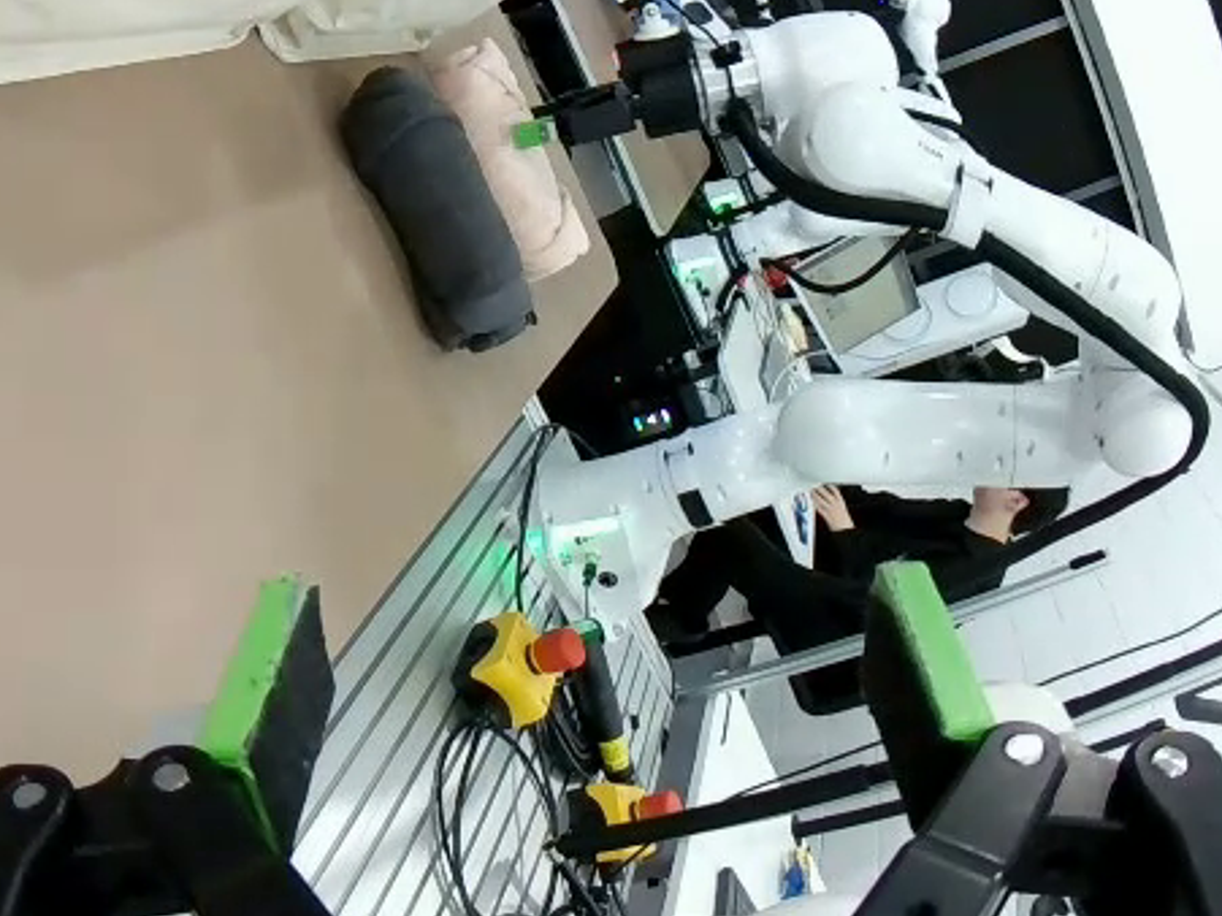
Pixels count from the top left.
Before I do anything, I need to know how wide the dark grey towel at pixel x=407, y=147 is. 7.2 centimetres
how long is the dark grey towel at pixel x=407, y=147 20.9 centimetres
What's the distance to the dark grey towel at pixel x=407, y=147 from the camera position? 65.7 centimetres
